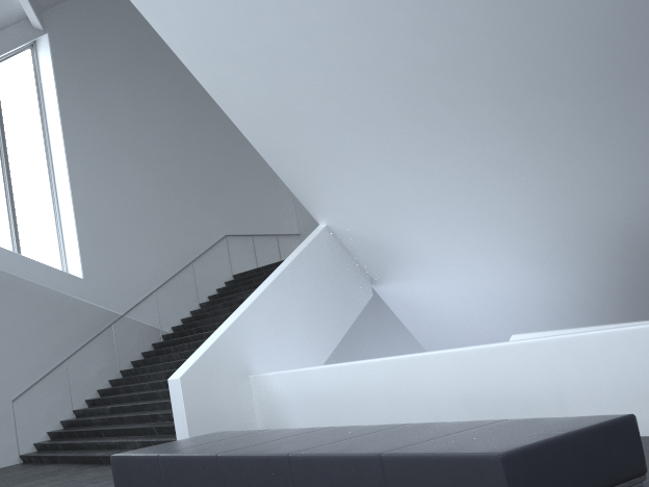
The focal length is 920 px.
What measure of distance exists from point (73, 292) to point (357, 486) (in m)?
14.5

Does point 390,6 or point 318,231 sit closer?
point 390,6

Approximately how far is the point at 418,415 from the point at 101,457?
614 centimetres

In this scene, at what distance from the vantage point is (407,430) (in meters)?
8.13

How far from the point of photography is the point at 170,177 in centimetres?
2362

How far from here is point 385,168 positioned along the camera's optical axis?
1510 cm

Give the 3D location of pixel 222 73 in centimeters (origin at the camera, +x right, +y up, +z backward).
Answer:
(-168, 279, -1501)

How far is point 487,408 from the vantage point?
36.2 ft

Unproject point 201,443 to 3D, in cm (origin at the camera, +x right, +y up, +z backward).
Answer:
(-134, -217, -994)

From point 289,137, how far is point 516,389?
22.4 ft

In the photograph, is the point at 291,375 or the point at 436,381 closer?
the point at 436,381

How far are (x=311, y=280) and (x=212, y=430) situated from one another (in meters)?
4.54

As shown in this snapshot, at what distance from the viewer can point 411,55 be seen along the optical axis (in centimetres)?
1198

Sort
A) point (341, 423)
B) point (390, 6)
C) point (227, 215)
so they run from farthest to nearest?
point (227, 215)
point (341, 423)
point (390, 6)

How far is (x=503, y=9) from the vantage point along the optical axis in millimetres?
10363

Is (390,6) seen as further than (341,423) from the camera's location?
No

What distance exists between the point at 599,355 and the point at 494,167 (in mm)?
4259

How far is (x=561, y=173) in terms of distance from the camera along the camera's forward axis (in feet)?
41.6

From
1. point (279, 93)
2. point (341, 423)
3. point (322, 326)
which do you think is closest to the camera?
point (341, 423)

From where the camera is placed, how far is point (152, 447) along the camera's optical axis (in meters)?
10.4

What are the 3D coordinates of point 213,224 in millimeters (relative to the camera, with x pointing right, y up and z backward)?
(-2980, 517, -24643)

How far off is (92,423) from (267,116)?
7281 mm

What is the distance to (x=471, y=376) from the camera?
11.2 m
